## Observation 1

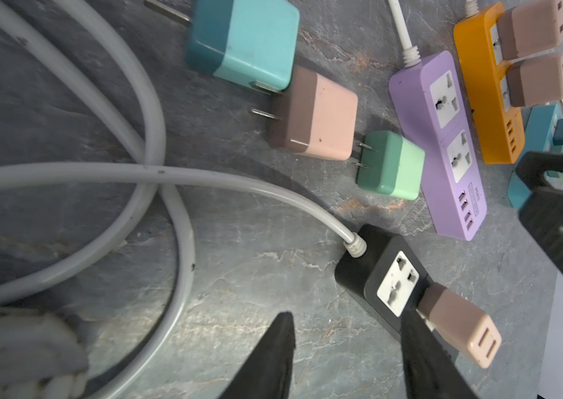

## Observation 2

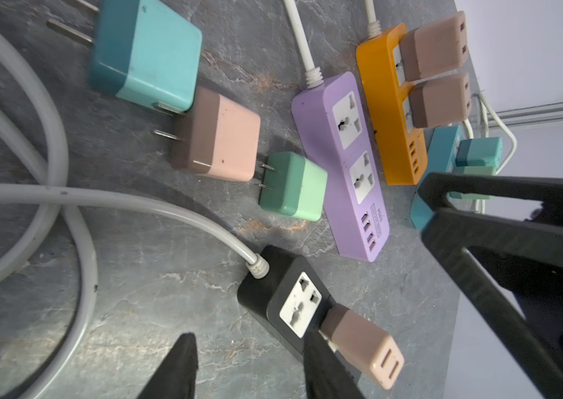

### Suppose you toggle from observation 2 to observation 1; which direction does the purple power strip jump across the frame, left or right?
right

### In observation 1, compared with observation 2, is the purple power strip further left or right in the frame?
right

